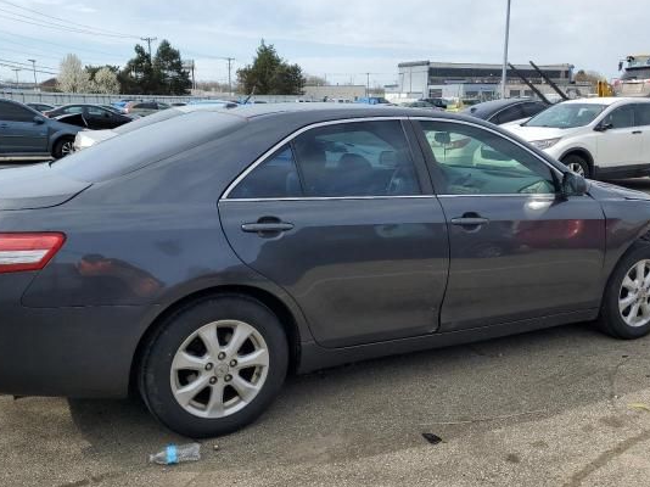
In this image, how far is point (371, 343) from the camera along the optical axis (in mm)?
3555

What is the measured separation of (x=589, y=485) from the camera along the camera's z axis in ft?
9.42

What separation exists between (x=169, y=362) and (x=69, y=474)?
618 mm

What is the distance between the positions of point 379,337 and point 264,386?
2.21ft

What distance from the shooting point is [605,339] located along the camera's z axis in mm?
4556

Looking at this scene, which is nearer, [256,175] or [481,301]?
[256,175]

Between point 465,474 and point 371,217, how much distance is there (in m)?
1.28

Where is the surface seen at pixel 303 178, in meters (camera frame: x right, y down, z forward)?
(-0.11, -0.32, 3.35)

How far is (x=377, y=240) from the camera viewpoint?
134 inches

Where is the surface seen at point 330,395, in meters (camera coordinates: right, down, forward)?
(0.03, 0.82, 3.69)

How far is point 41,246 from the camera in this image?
2.74 metres

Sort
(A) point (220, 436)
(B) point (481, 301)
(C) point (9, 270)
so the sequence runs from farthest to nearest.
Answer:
(B) point (481, 301) > (A) point (220, 436) > (C) point (9, 270)

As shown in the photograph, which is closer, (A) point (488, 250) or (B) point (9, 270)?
(B) point (9, 270)

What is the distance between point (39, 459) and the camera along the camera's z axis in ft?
9.77

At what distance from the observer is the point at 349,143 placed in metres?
3.54

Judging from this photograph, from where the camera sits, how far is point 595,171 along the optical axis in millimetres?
11378

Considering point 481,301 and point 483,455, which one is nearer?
point 483,455

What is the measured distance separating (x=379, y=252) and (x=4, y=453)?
1961mm

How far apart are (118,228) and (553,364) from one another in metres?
2.71

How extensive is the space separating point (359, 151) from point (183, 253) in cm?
115

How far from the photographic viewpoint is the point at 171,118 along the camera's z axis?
4048mm

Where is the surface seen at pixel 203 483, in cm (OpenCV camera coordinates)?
(-51, 100, 283)

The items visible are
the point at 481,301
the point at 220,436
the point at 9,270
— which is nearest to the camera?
the point at 9,270
